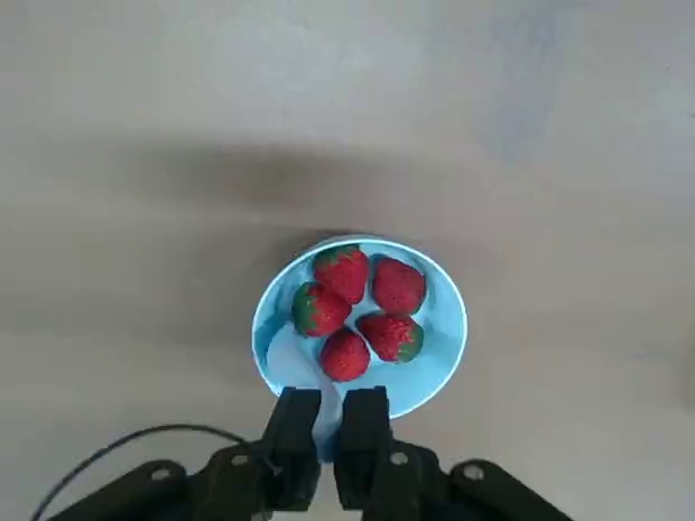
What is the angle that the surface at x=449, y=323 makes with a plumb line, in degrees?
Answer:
25°
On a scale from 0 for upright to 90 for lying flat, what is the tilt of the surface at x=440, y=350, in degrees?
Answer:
26°
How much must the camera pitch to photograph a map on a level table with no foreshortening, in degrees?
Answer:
21°
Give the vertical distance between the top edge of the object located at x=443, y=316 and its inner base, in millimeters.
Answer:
35 mm
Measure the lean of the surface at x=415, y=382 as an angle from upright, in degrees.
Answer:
27°
